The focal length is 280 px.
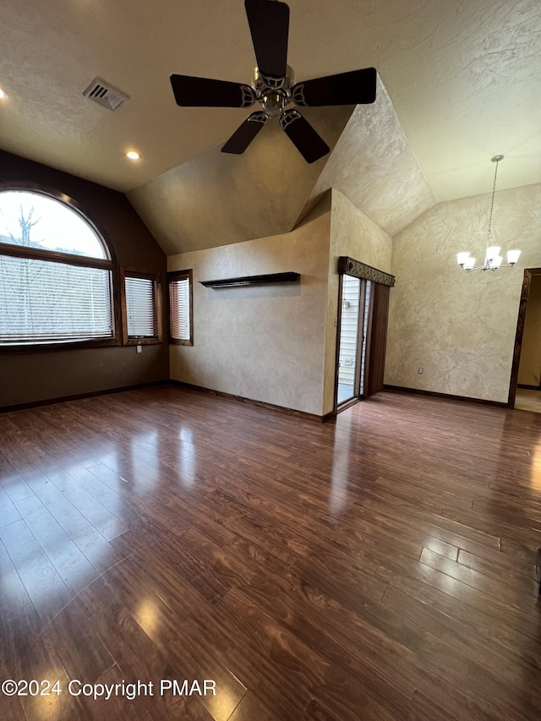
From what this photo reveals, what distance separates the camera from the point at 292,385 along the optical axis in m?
4.16

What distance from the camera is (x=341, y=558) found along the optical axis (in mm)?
1662

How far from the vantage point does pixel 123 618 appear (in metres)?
1.30

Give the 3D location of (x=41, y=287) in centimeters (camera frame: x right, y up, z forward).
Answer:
(-353, 112, 429)

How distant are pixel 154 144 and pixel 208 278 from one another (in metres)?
2.08

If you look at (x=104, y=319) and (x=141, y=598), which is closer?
(x=141, y=598)

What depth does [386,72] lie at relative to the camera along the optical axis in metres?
2.38

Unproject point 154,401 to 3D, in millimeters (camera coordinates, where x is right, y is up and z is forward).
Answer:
(-2003, -714, 4785)

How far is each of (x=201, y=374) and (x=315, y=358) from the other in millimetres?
2607

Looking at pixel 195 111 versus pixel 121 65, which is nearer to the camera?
pixel 121 65

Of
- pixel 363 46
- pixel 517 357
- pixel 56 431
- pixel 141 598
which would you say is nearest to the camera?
pixel 141 598

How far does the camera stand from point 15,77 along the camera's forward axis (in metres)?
2.53

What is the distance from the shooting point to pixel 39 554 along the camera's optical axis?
5.43ft

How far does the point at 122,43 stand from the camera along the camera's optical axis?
7.18ft

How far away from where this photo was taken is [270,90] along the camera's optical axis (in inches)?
68.3

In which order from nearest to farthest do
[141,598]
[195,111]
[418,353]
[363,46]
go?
[141,598] → [363,46] → [195,111] → [418,353]

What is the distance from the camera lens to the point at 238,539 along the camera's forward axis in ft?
5.87

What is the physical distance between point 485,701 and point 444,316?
202 inches

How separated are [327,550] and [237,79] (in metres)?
3.80

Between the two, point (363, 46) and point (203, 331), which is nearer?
point (363, 46)

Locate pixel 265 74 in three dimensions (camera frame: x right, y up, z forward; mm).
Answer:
(-32, 1681, 1634)

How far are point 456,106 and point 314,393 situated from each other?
135 inches

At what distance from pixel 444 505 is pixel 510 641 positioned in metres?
0.98
